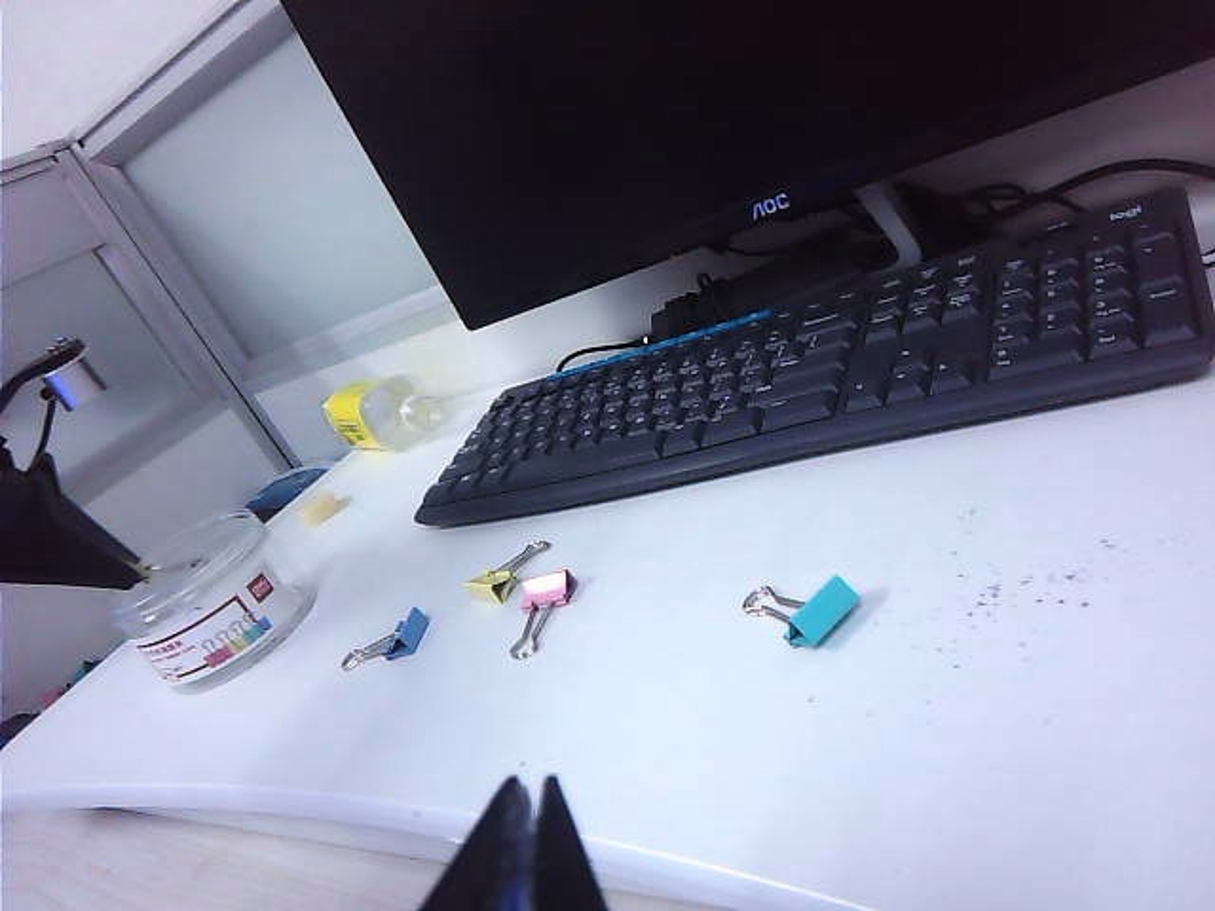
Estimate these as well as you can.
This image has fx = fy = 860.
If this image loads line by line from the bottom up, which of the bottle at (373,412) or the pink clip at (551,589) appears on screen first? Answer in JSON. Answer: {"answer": "the pink clip"}
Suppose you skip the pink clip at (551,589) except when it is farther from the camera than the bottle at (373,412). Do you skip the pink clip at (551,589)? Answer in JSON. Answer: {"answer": "yes"}
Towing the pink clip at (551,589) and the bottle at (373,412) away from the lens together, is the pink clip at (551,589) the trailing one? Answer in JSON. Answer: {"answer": "yes"}
